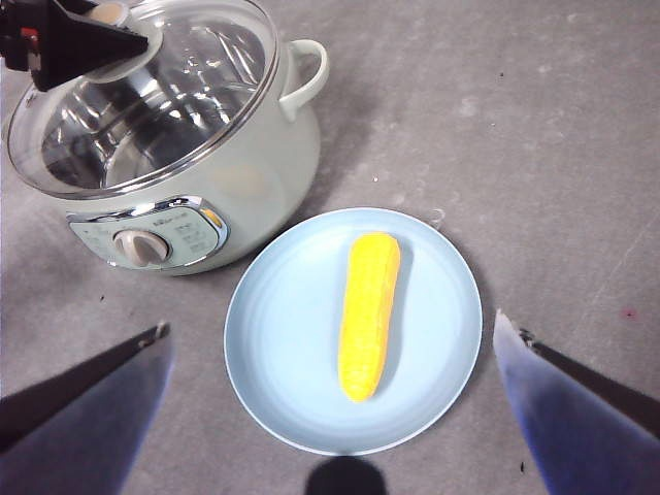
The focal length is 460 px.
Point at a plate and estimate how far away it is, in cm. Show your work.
Location: (289, 341)
Opposite edges: (224, 335), (482, 327)
Size in pixels = √((482 − 224)² + (335 − 327)²) = 258 px
Physical size ≈ 19.8 cm
Distance = focal length × physical size / size in pixels = 460 × 19.8 / 258 = 35.3 cm
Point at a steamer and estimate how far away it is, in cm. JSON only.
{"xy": [259, 166], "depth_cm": 36.0}
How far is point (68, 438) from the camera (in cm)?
8.5
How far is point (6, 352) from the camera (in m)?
0.443
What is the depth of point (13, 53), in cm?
30.6
